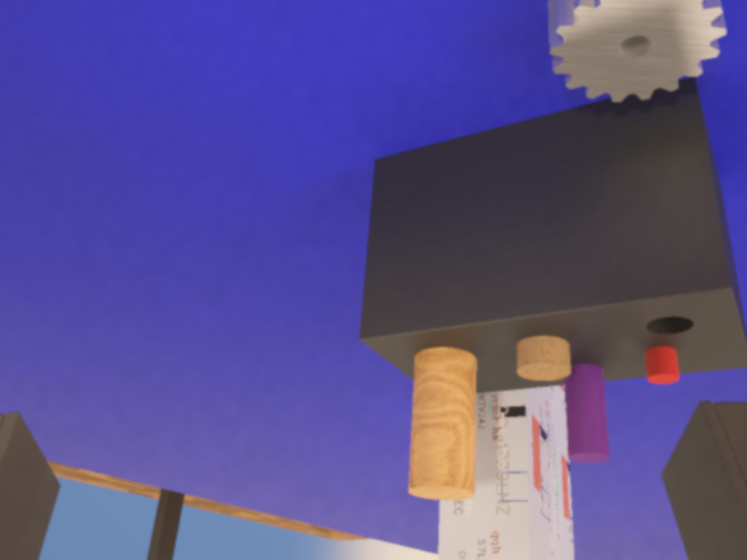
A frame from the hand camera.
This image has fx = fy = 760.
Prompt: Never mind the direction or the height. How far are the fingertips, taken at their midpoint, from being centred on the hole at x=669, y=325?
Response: roughly 135 millimetres

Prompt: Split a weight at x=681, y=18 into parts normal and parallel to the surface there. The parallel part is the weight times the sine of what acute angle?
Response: roughly 0 degrees

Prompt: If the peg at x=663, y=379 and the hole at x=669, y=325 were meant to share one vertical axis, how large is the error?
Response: roughly 23 millimetres

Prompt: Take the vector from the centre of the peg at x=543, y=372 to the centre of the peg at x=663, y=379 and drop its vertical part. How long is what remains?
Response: roughly 40 millimetres

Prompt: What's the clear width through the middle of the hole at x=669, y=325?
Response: roughly 14 millimetres

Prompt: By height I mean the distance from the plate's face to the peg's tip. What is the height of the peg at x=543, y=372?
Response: roughly 10 millimetres

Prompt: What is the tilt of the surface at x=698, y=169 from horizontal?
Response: roughly 90 degrees

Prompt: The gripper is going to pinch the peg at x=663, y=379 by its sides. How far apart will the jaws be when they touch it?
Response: roughly 10 millimetres

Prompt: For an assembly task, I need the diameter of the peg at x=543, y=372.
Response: roughly 18 millimetres

